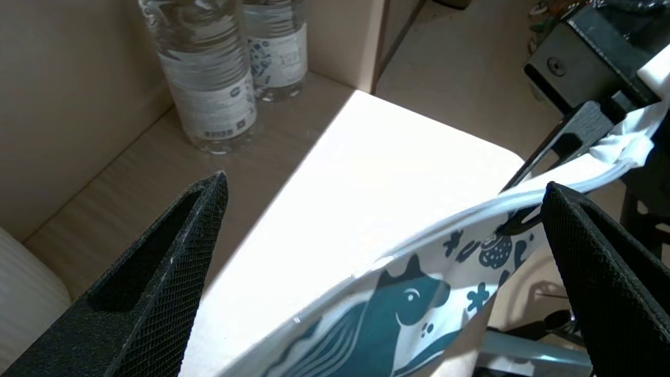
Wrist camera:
I need to know if the surface at x=86, y=348 is closer than 0.15 m to the camera.
1: Yes 2: No
1: Yes
Work out how far the surface at x=20, y=217 is from the camera's viewpoint.
1: 0.334 m 2: 0.716 m 3: 0.156 m
1: 0.334 m
How far into the scene is the surface at x=436, y=159, counting from the camera?
1: 0.409 m 2: 0.836 m
1: 0.409 m
Please tell me the depth of the surface at x=398, y=186 as seen from the camera.
1: 0.388 m 2: 0.767 m 3: 0.545 m
1: 0.388 m
